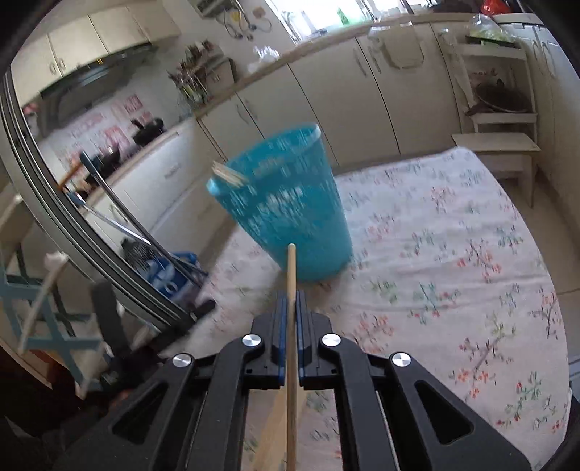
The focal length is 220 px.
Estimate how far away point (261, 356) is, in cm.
7.6
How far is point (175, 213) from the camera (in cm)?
116.8
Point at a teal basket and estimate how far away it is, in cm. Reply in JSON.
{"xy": [286, 203], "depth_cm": 19.8}
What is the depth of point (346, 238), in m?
0.27
